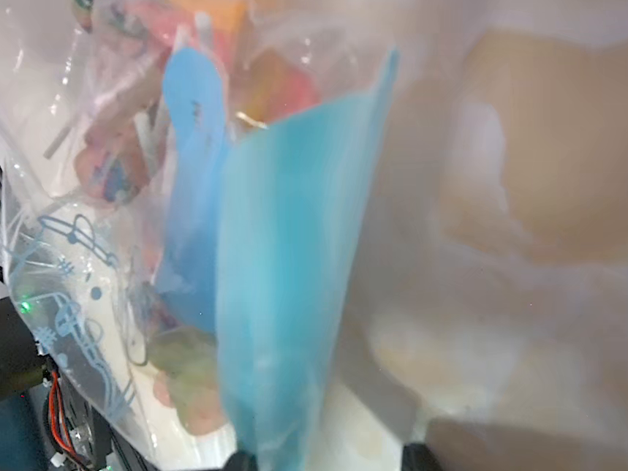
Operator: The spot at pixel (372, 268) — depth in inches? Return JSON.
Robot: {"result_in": 3.8}
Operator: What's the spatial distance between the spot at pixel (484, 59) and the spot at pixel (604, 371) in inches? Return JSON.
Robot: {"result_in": 1.7}
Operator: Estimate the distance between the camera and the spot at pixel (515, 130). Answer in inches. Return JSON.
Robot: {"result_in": 2.6}
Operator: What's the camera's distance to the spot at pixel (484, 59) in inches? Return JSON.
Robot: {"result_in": 2.6}
